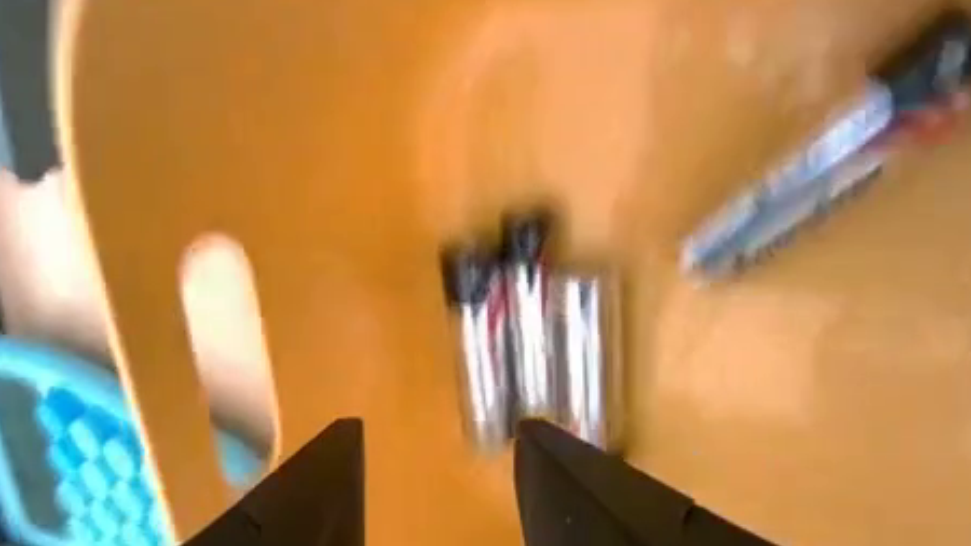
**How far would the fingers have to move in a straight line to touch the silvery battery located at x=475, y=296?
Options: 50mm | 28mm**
50mm

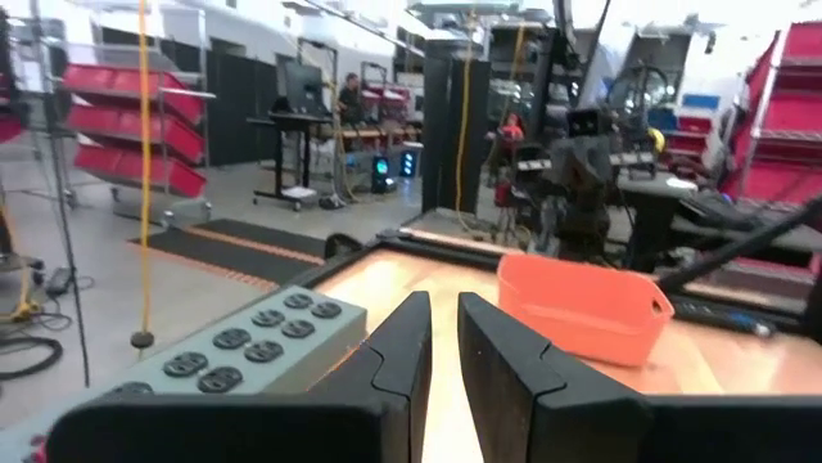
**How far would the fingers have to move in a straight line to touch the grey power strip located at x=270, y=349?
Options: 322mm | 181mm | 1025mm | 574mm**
322mm

